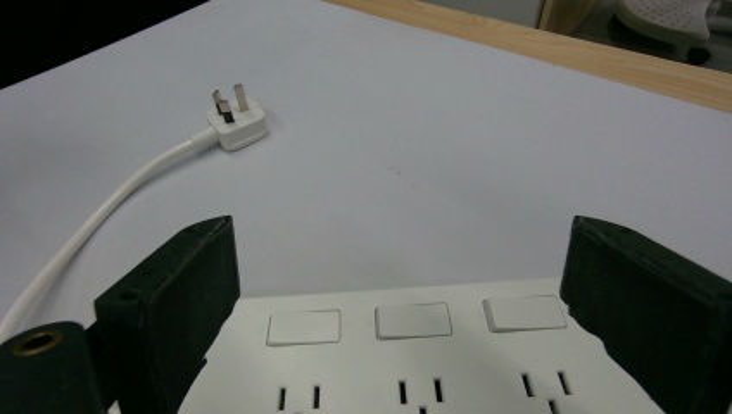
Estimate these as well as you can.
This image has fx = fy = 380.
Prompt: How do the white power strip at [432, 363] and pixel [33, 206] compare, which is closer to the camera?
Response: the white power strip at [432, 363]

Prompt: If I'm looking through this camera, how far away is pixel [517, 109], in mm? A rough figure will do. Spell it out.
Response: two hundred seventy-one millimetres

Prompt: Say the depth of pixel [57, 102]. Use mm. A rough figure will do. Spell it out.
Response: three hundred thirty-three millimetres

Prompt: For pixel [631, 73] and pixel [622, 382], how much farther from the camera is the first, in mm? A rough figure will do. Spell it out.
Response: one hundred ninety-four millimetres

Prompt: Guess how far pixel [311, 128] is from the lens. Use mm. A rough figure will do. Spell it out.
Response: two hundred seventy-seven millimetres

